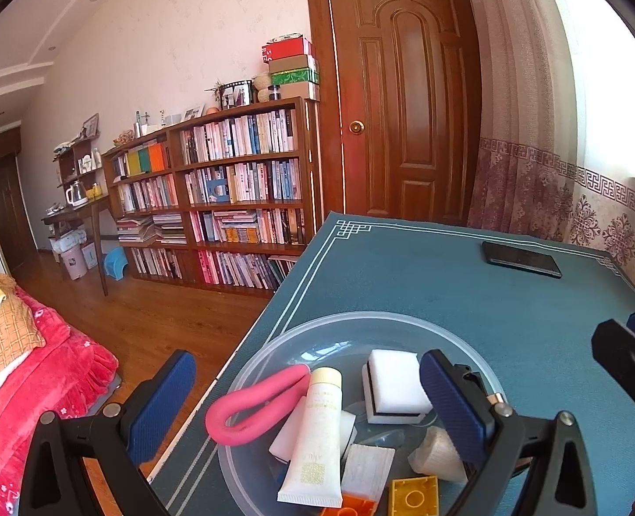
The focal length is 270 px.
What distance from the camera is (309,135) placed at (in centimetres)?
118.1

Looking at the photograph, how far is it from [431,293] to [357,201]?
111.3cm

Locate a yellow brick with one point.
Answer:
(413, 499)

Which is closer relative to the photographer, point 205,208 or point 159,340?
point 159,340

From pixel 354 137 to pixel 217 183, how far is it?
2.560ft

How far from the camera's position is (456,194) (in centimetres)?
123.4

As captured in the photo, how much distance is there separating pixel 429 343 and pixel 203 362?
1179mm

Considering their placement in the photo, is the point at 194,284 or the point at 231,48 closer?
the point at 231,48

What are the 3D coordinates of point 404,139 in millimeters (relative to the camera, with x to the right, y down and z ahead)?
(430, -585, 1189)

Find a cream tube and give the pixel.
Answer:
(315,444)

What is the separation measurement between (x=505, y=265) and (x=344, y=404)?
1.198 ft

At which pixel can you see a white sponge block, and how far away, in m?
(394,385), 0.180 m

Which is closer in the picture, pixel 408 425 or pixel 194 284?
pixel 408 425

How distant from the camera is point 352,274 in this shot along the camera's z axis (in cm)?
39.1

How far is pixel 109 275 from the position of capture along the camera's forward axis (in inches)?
74.77

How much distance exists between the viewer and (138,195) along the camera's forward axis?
5.241ft

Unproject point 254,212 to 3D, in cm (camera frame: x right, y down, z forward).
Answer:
(-34.1, -25.0, 142.7)

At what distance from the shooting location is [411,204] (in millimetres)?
1318

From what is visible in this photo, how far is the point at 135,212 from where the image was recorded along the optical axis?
1631mm

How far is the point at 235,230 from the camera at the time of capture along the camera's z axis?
150.4cm

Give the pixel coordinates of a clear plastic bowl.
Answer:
(269, 361)
